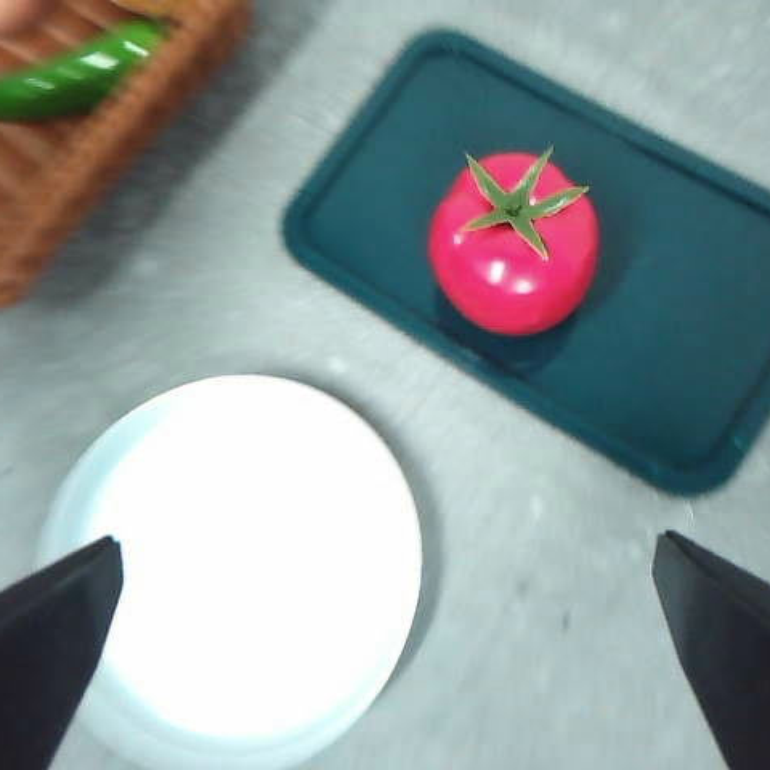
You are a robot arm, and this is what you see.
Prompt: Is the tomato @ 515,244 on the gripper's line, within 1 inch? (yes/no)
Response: No

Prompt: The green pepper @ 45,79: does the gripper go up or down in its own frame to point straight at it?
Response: Up

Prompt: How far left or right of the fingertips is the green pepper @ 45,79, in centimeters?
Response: Left: 18.7 centimeters

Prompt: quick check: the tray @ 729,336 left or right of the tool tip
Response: Right

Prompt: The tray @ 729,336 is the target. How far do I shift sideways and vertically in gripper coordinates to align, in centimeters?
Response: Right: 16.9 centimeters and down: 3.7 centimeters

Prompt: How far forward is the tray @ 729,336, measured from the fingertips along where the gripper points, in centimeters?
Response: 24.1 centimeters

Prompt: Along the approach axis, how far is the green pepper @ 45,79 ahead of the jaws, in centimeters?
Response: 32.5 centimeters

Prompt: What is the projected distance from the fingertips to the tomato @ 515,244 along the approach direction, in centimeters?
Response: 21.1 centimeters

